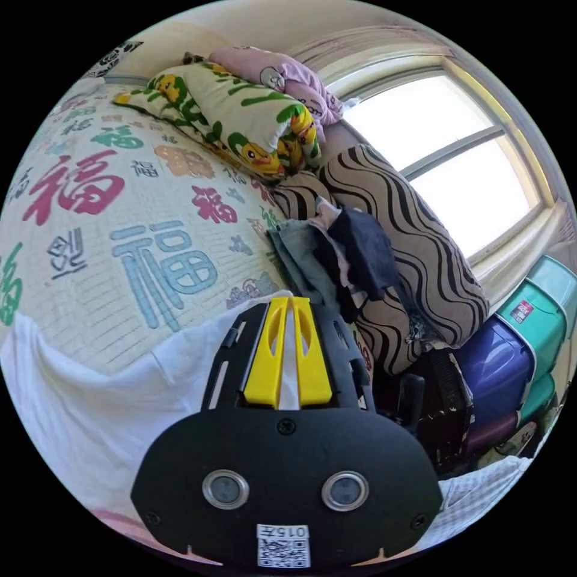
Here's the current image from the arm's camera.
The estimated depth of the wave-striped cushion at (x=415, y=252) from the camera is 65 cm.
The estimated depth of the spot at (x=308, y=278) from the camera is 49 cm.
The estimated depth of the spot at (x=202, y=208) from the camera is 36 cm.
